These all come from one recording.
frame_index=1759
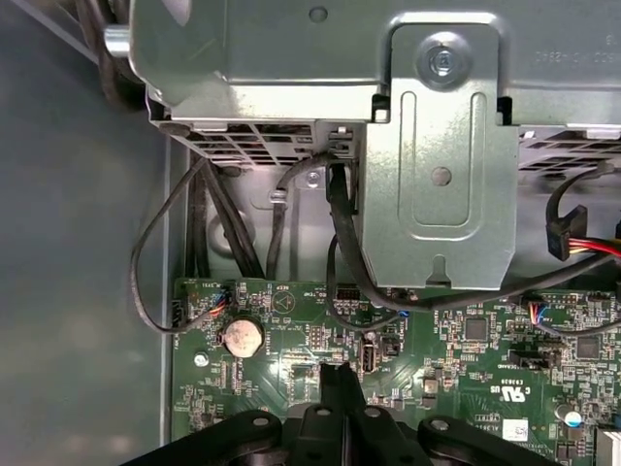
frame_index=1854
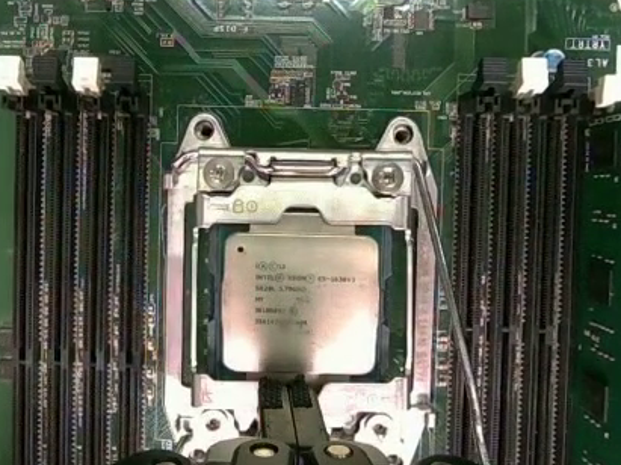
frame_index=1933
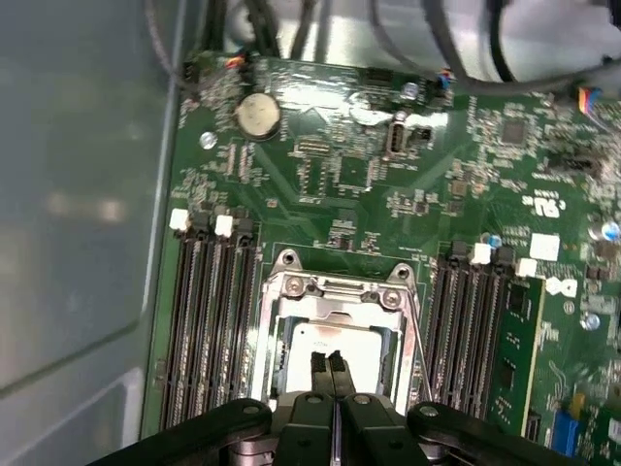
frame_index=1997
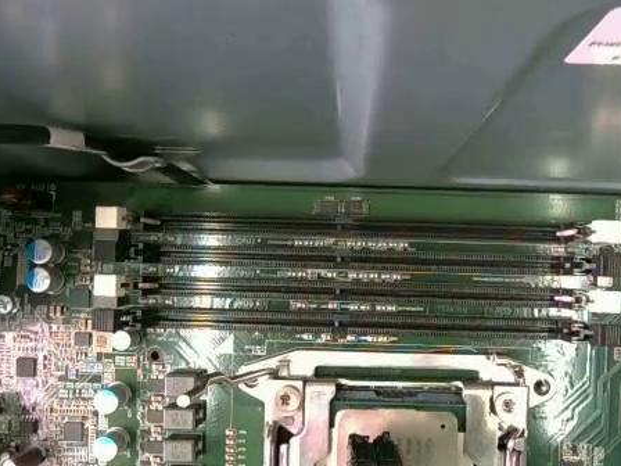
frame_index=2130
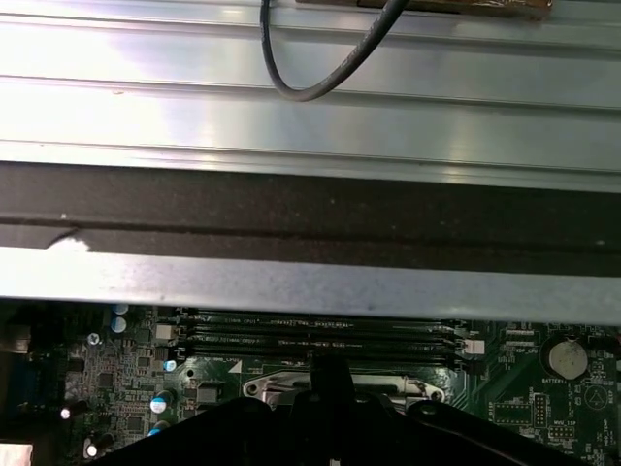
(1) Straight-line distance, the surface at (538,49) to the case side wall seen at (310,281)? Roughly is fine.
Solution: 11 inches
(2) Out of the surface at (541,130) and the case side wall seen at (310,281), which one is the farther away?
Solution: the surface at (541,130)
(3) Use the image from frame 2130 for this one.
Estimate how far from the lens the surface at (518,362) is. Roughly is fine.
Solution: 8 inches
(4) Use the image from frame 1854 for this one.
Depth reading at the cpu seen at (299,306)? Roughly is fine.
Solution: 7 inches
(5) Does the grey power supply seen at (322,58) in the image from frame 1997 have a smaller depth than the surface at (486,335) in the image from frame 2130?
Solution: yes
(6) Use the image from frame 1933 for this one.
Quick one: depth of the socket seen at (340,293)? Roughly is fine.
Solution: 7 inches
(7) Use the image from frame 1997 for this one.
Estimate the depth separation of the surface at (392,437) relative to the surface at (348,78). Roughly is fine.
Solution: 3 inches
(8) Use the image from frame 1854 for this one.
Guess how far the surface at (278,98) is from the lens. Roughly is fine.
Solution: 7 inches
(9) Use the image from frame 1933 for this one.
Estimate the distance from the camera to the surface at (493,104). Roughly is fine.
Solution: 7 inches
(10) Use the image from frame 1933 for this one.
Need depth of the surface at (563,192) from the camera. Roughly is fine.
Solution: 7 inches
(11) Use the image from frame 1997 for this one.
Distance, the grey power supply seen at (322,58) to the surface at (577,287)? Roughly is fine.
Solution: 5 inches
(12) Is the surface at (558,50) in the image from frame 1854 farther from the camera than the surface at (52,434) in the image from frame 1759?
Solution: yes
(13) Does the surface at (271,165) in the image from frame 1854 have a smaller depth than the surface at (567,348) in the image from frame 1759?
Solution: yes
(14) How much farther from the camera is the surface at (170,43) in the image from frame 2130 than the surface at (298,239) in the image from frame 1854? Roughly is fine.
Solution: 3 inches
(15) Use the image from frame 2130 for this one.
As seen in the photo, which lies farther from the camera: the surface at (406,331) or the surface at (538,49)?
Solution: the surface at (538,49)
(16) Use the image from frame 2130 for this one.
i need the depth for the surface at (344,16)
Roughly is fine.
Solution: 10 inches
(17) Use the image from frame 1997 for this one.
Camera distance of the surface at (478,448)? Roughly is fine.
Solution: 6 inches
